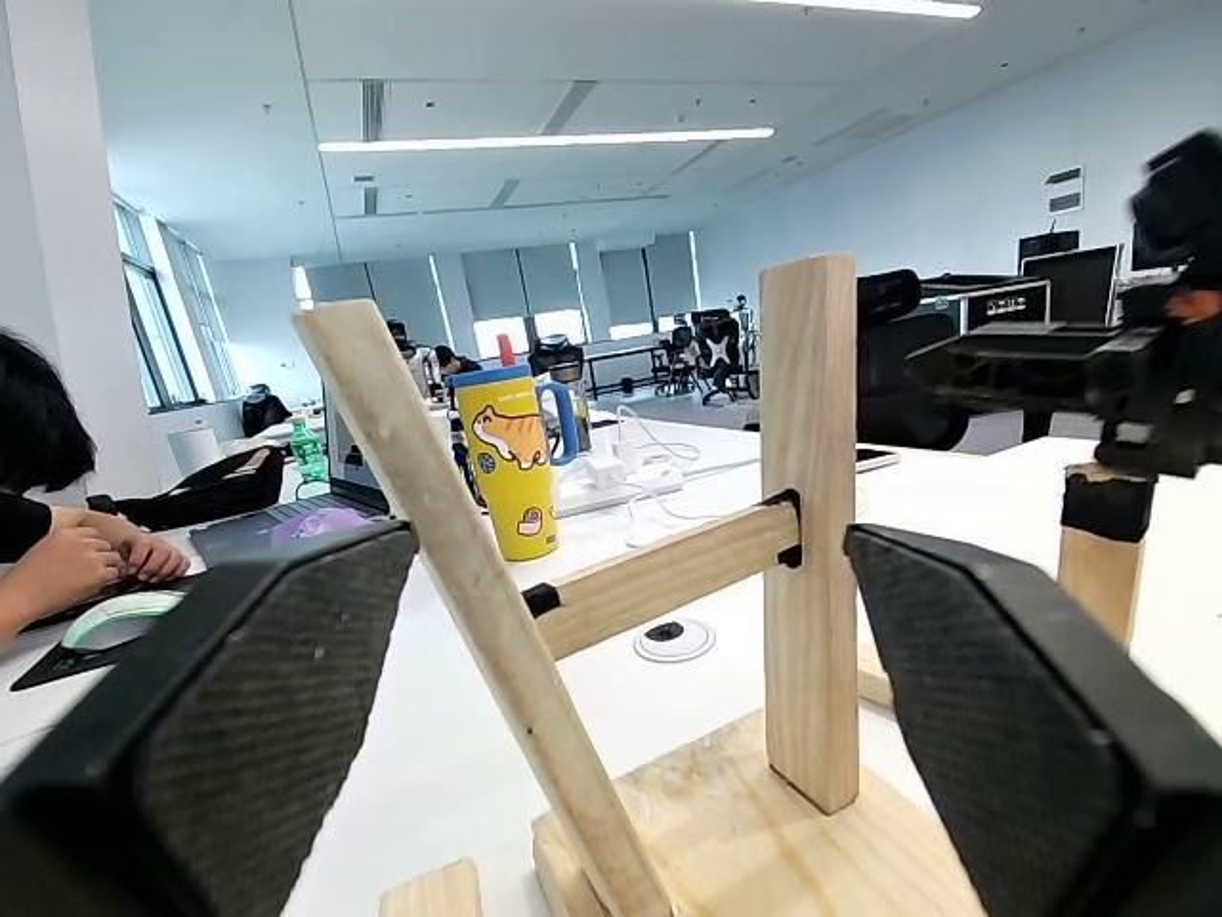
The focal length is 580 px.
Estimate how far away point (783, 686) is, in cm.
23.8
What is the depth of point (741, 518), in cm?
21.3
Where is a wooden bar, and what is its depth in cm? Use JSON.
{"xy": [346, 335], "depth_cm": 14.1}
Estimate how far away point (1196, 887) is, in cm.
4.3
